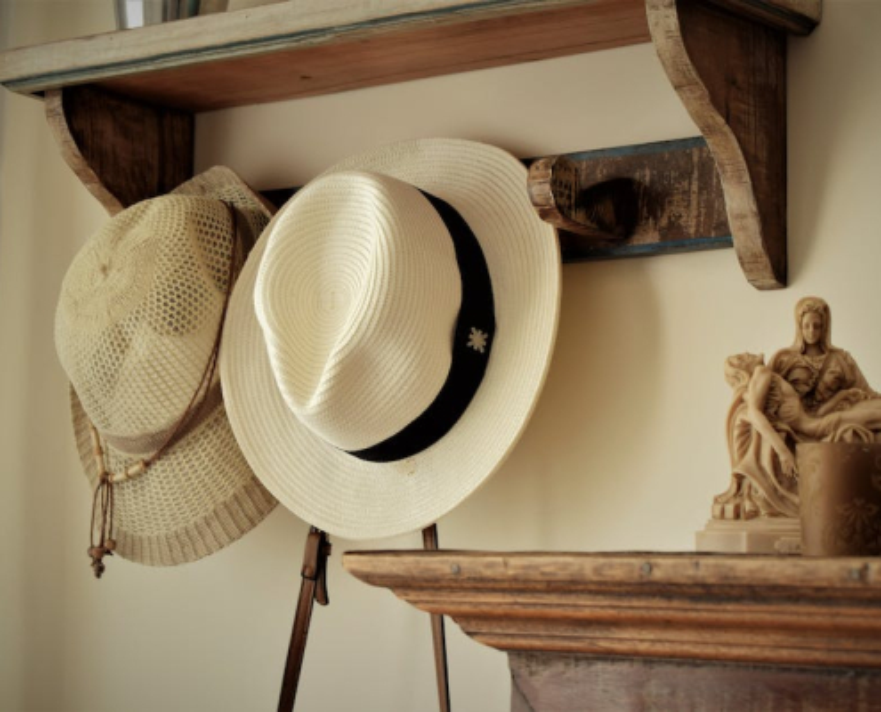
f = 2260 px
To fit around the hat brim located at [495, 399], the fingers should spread 0.3 metres.
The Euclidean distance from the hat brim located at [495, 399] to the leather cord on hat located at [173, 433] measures 0.3 metres.
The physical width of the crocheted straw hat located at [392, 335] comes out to 0.3 metres.
